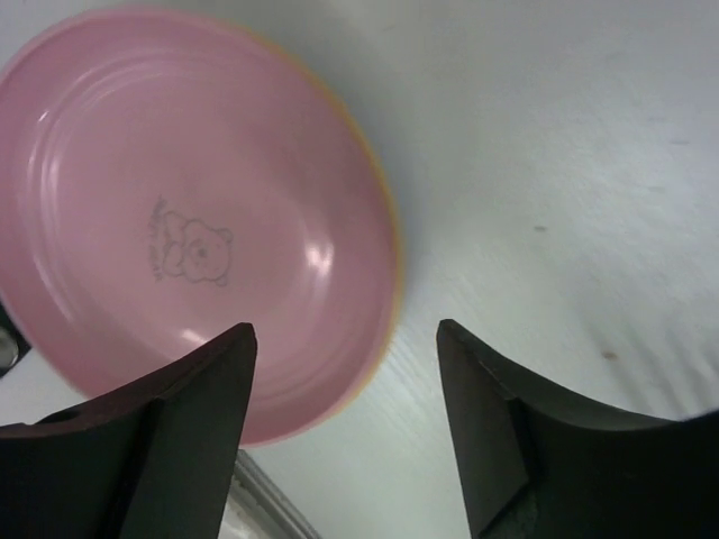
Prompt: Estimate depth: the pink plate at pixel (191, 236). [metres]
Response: 0.24

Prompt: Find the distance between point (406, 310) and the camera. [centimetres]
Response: 23

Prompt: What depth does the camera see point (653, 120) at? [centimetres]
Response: 18

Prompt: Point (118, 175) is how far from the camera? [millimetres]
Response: 240

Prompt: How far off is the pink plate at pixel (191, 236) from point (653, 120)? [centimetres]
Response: 23

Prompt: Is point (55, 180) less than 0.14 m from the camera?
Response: No

